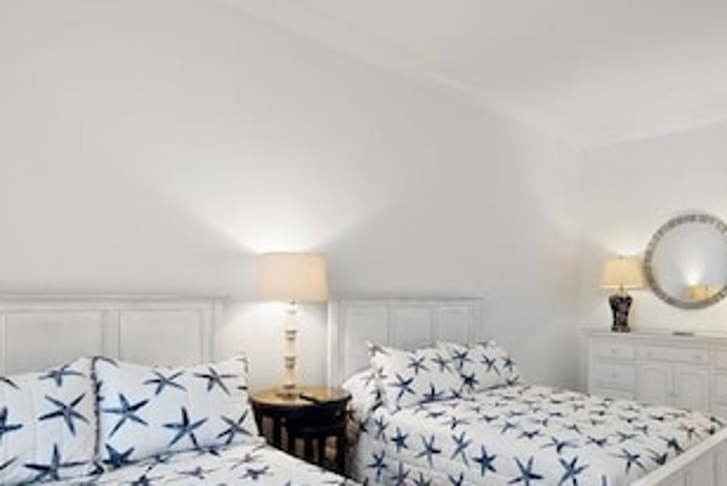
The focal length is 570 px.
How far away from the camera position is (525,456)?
2.22 m

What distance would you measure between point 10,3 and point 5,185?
72cm

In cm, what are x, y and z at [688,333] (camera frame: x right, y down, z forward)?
(269, 75, 432)

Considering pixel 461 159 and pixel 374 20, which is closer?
pixel 374 20

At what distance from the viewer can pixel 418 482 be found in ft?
8.63

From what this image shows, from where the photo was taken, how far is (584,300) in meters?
5.17

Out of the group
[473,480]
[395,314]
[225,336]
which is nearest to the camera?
[473,480]

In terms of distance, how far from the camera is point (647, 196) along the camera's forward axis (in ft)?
15.8

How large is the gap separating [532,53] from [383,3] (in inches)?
42.0

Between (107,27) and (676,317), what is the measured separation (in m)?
4.43

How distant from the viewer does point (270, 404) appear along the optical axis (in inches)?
108

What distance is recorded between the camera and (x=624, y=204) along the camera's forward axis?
4962 mm

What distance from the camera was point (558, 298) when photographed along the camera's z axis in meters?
5.00

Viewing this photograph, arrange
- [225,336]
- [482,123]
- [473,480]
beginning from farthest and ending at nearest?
[482,123] → [225,336] → [473,480]

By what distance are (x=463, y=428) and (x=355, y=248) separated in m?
1.44

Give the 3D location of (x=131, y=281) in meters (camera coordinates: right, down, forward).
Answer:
(-1.02, 0.20, 2.77)

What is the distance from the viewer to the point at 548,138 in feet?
16.5

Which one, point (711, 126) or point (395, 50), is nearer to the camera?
point (395, 50)

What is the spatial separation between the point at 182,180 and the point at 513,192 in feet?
8.92

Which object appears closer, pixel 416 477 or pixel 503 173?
pixel 416 477

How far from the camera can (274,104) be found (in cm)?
333

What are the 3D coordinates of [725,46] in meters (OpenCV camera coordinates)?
(2.24, -1.20, 3.40)

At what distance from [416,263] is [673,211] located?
7.96 ft
